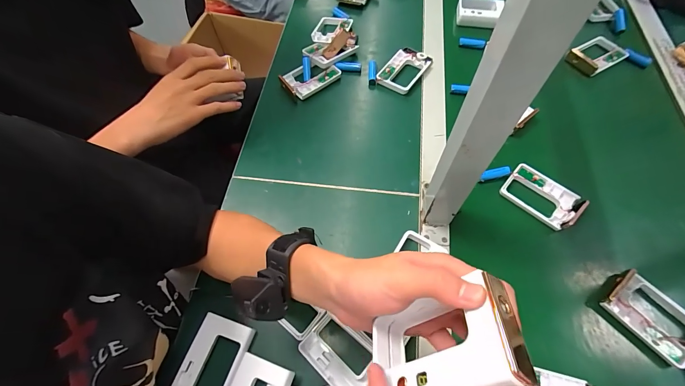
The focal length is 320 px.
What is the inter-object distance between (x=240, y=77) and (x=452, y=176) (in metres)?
0.37

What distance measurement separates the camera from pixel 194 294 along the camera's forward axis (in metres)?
0.43

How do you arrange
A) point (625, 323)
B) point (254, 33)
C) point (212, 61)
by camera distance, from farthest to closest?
point (254, 33)
point (212, 61)
point (625, 323)

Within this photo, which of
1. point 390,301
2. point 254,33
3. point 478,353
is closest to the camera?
point 478,353

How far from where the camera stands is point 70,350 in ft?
0.74

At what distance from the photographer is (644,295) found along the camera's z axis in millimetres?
407

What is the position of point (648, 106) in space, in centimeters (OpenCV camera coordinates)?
(54.5, -15.4, 56.9)

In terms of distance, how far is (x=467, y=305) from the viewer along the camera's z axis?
18.0 centimetres

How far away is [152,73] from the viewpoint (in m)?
0.63

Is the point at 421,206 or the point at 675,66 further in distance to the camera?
the point at 675,66

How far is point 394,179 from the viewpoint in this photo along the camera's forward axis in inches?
19.68

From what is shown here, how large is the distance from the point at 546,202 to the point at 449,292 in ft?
1.26

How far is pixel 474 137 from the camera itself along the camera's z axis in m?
0.29

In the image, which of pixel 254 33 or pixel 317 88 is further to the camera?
pixel 254 33

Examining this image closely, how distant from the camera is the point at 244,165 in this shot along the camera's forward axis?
1.737 ft

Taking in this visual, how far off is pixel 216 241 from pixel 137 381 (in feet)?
0.46

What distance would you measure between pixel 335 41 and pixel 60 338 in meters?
0.60

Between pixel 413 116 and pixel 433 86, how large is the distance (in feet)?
0.30

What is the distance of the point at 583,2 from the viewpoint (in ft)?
0.59

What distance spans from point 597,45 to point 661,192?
34.8 centimetres

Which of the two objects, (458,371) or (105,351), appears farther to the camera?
(105,351)

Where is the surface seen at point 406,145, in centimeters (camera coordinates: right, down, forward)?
(10.7, -7.9, 53.5)

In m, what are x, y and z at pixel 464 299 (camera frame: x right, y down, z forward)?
(0.069, 0.060, 0.181)
